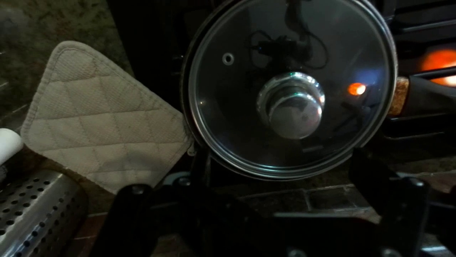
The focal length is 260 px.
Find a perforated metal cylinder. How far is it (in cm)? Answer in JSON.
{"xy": [43, 200], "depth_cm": 38.6}
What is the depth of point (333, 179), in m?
0.423
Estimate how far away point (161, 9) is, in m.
0.274
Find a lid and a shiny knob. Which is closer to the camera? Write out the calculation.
Lid: pixel (292, 74), depth ≈ 22.0 cm
Shiny knob: pixel (290, 100), depth ≈ 19.9 cm
Depths: 19.9 < 22.0
Answer: shiny knob
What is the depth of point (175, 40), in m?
0.292
